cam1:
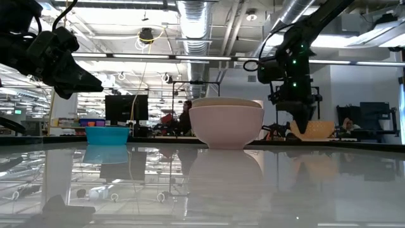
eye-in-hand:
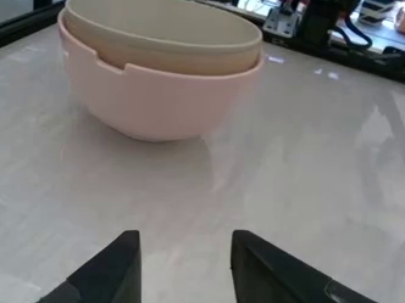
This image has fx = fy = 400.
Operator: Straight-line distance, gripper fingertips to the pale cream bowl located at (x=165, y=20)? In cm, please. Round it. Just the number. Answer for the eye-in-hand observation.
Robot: 34
